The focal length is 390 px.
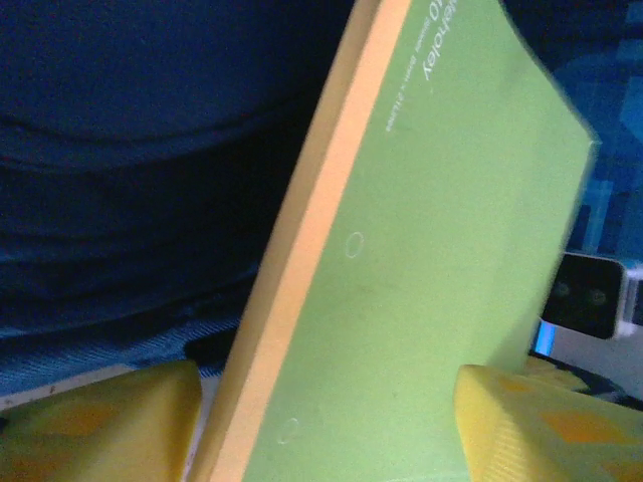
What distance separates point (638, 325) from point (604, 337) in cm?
1.6

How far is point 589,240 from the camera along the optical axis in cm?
51.3

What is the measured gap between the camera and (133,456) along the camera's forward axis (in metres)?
0.066

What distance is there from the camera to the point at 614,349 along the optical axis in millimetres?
196

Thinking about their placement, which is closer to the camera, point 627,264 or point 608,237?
point 627,264

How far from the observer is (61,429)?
0.064 metres

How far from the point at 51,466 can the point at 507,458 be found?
0.074 m

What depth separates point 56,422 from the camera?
6.6cm

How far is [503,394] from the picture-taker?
7.4 centimetres

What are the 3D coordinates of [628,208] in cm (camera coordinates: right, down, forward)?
(39.2, -4.1, 49.3)

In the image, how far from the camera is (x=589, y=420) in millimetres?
68

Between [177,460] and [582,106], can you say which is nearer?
[177,460]

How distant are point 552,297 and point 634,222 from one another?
1.274 feet

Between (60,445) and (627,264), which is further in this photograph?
(627,264)

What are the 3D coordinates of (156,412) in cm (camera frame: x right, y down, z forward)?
(-3.1, 3.3, 7.4)

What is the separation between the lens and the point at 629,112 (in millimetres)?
485

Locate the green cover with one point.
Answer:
[432,261]
